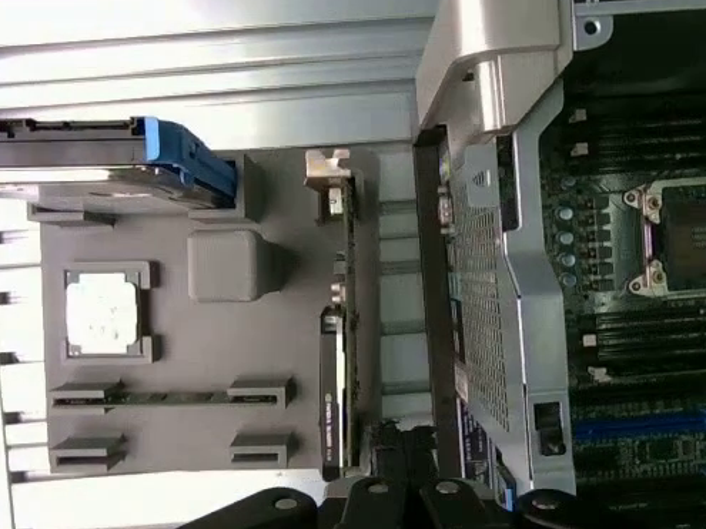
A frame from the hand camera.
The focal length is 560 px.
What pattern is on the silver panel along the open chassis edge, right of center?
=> grid of small perforated holes
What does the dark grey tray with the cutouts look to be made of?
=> It looks like foam.
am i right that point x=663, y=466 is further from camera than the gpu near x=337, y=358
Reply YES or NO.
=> YES
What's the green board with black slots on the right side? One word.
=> Motherboard
